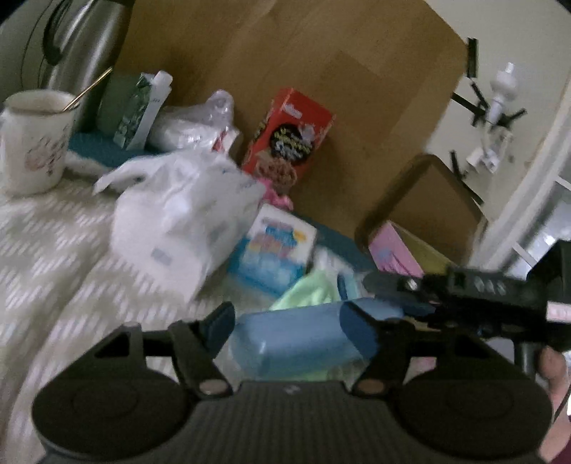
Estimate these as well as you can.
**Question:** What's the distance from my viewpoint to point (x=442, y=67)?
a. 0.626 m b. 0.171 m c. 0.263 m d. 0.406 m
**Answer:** d

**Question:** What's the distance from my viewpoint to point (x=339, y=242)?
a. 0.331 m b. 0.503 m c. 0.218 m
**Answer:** b

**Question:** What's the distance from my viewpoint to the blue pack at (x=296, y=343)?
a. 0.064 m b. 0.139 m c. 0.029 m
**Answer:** b

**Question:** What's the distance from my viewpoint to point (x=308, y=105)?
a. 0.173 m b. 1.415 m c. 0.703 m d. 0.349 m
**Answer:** d

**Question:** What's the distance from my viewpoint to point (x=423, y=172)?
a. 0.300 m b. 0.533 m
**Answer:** b

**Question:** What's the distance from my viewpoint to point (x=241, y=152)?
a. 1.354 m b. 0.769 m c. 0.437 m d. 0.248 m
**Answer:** c

